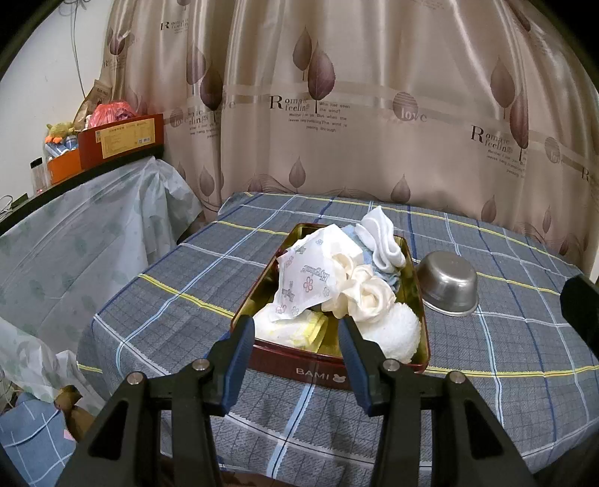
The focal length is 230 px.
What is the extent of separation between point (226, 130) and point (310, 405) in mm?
618

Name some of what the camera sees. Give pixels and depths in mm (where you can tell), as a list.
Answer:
- grey-blue checked cloth (157, 300): 276 mm
- small steel bowl (447, 287): 255 mm
- white printed plastic wrapper (307, 277): 216 mm
- orange box (64, 167)
- beige satin curtain (374, 94): 410 mm
- shallow rectangular tin tray (422, 300)

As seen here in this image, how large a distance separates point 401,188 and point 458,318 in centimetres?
38.4

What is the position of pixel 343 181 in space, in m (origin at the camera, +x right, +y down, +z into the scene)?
(0.127, -0.203, 0.577)

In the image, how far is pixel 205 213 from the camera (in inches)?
27.10

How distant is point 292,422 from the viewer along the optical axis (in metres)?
0.154

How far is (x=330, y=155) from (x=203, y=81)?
1.356 ft

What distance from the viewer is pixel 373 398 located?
0.206ft

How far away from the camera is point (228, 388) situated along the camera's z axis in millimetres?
68

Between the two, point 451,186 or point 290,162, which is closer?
point 451,186

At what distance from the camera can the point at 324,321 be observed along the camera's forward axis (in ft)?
0.705

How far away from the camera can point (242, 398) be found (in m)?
0.172

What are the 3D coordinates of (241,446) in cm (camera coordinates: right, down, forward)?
(-4.3, 15.0, 13.5)

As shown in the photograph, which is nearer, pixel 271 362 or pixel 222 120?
pixel 271 362

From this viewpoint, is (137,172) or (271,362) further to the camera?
(137,172)

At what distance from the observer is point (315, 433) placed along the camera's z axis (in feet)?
0.477

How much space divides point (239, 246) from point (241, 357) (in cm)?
33.2

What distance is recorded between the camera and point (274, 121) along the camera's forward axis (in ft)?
1.842
